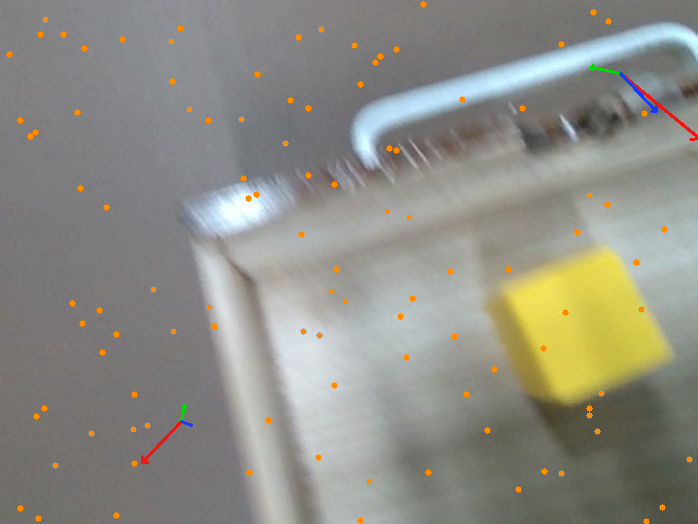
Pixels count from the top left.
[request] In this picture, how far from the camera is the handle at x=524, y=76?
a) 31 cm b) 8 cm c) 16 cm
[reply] a
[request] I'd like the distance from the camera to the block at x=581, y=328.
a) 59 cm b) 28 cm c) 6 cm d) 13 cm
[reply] b
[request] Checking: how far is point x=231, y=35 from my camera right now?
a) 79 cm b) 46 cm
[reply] b
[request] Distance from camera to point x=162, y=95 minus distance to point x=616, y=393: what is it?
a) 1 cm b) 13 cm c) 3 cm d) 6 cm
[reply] b
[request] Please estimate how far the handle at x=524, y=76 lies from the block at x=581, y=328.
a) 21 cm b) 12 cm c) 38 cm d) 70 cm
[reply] b
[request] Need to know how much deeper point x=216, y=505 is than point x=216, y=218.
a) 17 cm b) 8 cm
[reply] a
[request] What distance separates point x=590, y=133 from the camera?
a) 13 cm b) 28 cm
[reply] b
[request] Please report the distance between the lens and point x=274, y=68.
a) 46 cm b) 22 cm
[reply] a
